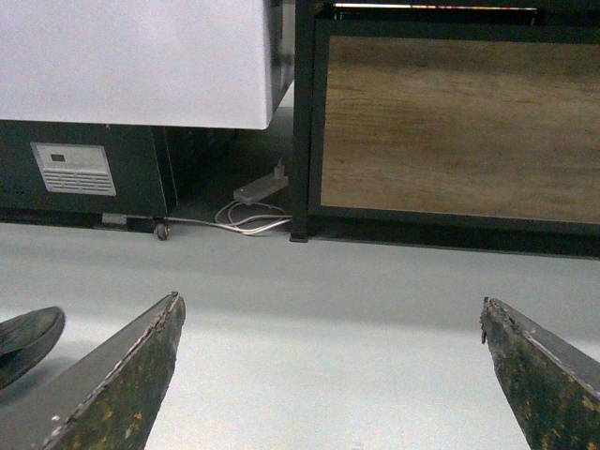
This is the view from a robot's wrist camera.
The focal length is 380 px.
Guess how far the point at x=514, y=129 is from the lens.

80.5 cm

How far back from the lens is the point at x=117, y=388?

6.9 cm

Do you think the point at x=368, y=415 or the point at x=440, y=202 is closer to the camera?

the point at x=368, y=415

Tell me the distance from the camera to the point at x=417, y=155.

85.5 cm

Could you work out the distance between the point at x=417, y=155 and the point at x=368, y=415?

55.7 cm

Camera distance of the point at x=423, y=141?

83.7 cm

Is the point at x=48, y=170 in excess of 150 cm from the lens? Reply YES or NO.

NO

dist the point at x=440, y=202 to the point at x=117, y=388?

93.1 cm

